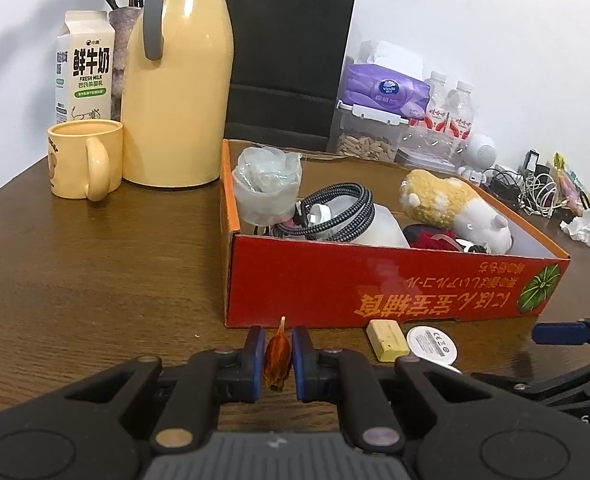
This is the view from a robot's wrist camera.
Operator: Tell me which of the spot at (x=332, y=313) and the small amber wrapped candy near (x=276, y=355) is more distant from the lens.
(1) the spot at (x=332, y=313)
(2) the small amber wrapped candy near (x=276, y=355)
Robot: 1
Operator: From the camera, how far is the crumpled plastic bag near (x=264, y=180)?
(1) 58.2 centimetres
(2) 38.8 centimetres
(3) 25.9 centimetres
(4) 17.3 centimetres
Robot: 3
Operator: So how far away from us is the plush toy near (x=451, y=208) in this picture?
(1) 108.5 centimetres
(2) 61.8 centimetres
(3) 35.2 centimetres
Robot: 3
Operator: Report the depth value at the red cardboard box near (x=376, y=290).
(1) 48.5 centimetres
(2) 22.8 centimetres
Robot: 2
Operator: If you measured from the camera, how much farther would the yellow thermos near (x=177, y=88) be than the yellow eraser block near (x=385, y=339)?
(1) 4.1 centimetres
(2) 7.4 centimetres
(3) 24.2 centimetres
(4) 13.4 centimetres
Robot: 4
